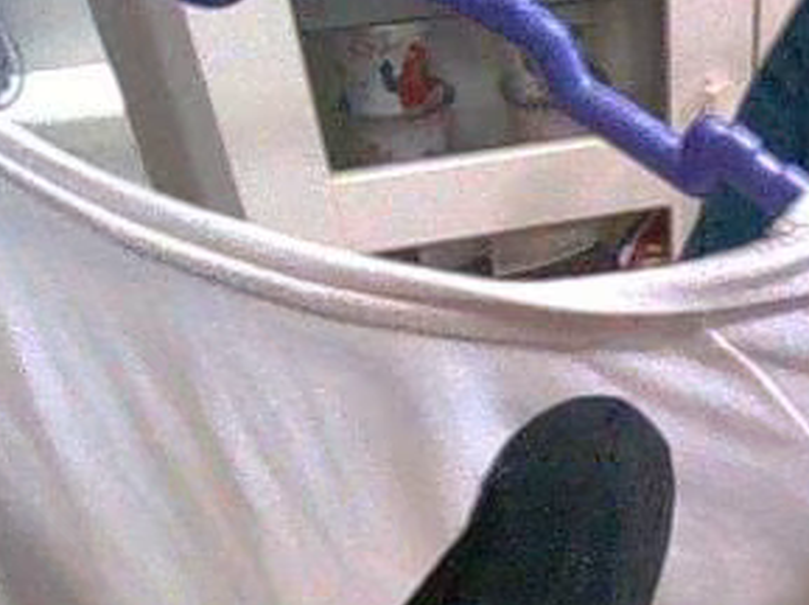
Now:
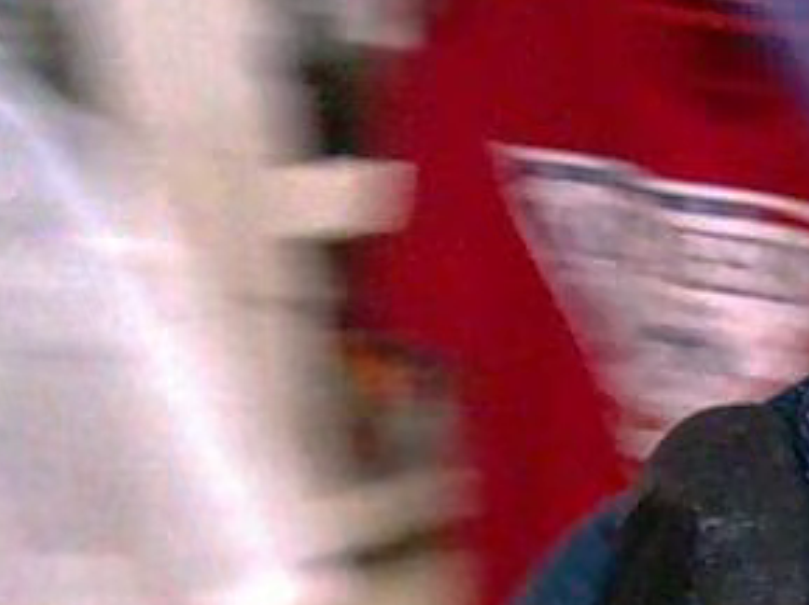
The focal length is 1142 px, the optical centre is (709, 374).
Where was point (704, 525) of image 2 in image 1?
on the gripper
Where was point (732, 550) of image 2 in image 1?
on the gripper
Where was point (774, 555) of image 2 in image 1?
on the gripper
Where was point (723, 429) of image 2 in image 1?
on the gripper
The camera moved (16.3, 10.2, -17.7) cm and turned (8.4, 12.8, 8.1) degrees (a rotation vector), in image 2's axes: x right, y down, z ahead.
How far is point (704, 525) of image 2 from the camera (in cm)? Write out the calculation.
Match in image 1: it moves with the camera, so can't triangulate
Estimated depth ≈ 6.8 cm
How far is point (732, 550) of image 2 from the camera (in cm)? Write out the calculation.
Match in image 1: it moves with the camera, so can't triangulate
Estimated depth ≈ 6.7 cm
